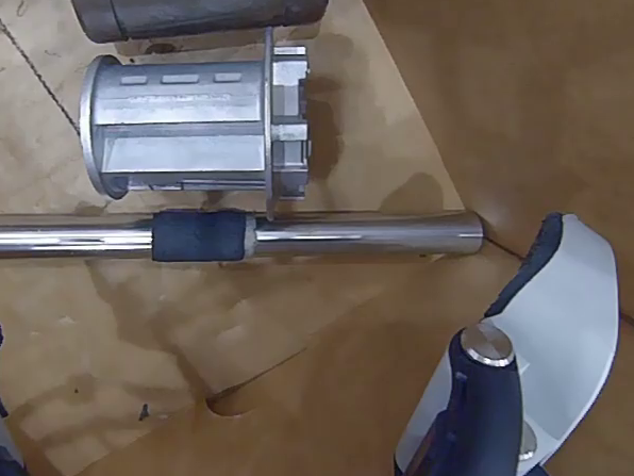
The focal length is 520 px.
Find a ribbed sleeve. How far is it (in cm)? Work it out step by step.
Location: (184, 132)
Edge pixels: (79, 124), (306, 118)
Size in the image = sqrt((306 - 79)^2 + (124 - 118)^2) = 227 px
Actual size: about 6.1 cm
Distance from the camera = focal length * actual size / size in the image = 520 * 6.1 / 227 = 14.0 cm
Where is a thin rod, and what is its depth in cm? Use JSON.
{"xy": [32, 239], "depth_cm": 17.6}
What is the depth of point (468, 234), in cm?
18.6
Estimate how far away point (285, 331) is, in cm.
20.8
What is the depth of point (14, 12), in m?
0.169
